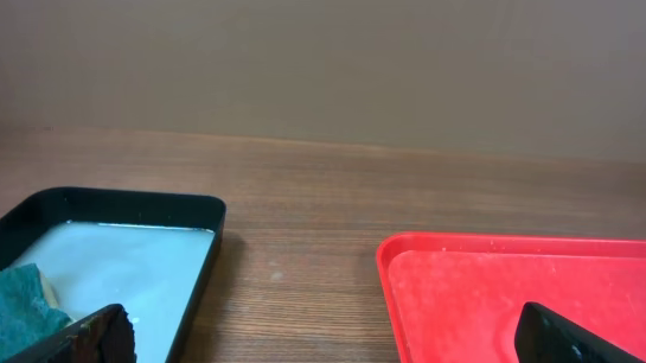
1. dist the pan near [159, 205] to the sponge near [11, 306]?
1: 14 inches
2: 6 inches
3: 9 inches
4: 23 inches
2
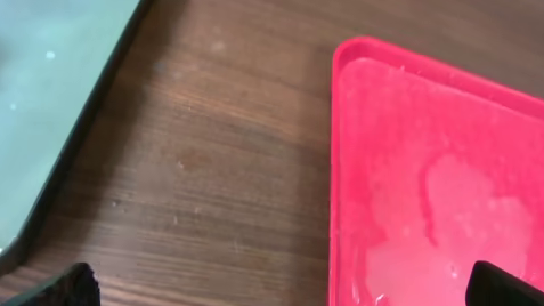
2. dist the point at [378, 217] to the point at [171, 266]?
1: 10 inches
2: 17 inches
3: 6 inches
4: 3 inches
3
